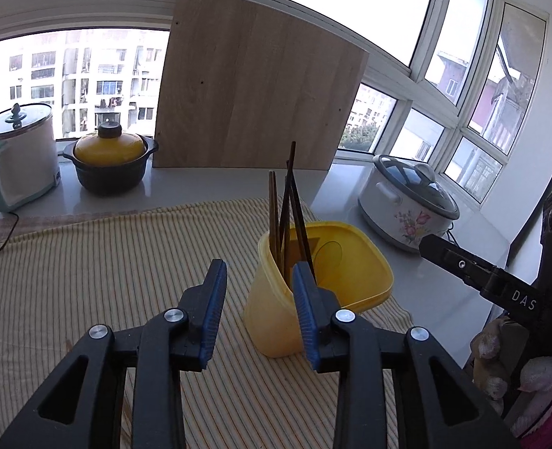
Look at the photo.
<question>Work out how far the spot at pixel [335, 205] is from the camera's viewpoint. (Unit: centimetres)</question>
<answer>65.2 cm</answer>
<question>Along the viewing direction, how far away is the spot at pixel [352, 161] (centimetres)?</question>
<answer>98.6 cm</answer>
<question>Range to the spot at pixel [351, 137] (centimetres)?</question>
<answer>95.8 cm</answer>
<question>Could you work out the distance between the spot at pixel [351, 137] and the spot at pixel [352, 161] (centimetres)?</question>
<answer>9.6 cm</answer>
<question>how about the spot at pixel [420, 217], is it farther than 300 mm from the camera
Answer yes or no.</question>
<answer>Yes</answer>
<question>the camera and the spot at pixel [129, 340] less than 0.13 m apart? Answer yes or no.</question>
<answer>Yes</answer>
